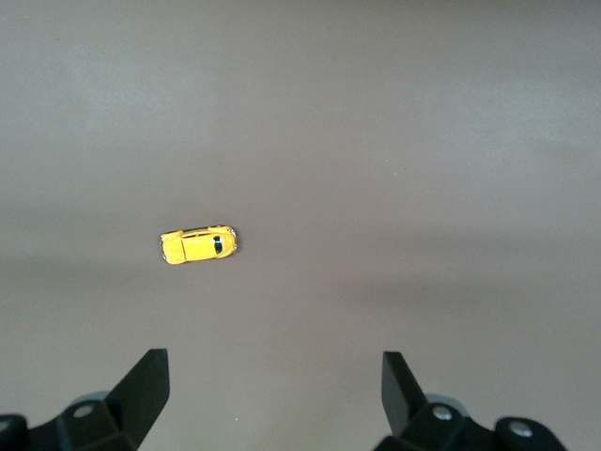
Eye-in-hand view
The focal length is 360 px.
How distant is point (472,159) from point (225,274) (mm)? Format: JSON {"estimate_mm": 400}
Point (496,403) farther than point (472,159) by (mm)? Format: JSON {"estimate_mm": 84}
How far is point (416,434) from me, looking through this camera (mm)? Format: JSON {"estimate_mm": 96}
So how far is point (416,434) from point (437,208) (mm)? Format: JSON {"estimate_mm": 475}
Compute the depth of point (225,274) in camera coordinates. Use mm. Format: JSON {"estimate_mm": 553}
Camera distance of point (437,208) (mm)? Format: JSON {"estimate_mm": 533}
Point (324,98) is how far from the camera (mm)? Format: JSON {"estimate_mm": 499}
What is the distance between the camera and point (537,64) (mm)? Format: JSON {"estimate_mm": 491}
